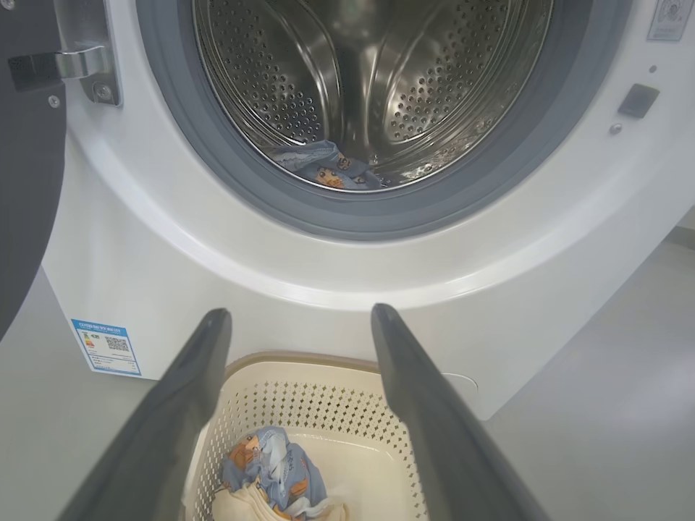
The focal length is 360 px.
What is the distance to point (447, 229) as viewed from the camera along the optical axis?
1.160 feet

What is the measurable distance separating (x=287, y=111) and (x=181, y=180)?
0.373 m

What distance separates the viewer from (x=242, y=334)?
1.380 ft

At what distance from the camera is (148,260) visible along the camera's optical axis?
35.1 cm

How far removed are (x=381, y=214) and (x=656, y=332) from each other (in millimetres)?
871

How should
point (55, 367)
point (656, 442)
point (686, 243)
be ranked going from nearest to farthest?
point (55, 367) < point (656, 442) < point (686, 243)

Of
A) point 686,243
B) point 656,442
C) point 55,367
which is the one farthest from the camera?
point 686,243

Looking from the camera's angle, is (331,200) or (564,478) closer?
(331,200)

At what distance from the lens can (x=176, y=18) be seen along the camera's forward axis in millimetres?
235

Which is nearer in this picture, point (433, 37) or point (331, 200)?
point (331, 200)

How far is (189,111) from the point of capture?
0.897 feet

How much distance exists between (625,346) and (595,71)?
2.394ft

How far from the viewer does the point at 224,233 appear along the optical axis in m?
0.352

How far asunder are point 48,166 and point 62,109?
1.53 inches

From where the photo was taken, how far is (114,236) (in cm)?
33.0

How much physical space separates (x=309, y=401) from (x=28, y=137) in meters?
0.404

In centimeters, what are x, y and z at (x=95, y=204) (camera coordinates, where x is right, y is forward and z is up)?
(-23.2, 30.7, 5.2)

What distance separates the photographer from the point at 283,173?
345 millimetres

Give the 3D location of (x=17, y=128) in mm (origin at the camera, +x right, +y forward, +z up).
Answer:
(-195, 191, 80)

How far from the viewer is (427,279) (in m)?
0.379

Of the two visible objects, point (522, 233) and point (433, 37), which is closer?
point (522, 233)

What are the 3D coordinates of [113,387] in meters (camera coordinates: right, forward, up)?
(-0.322, 0.450, -0.175)

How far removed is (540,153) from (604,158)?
0.052 meters
